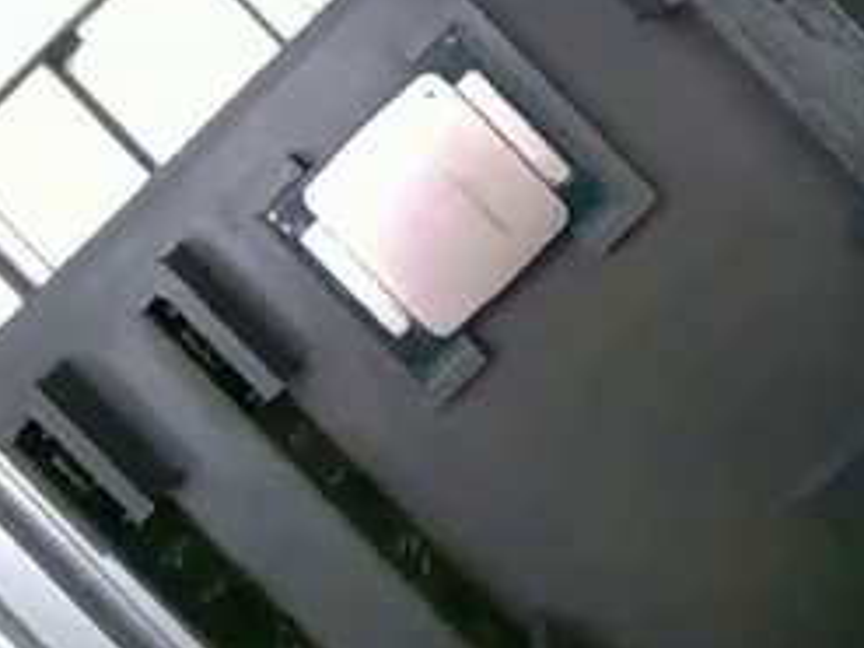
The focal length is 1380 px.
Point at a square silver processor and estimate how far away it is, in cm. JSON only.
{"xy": [428, 201], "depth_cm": 27.3}
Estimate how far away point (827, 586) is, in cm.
28.9
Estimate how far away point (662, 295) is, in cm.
28.6
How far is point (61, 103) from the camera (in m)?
0.296
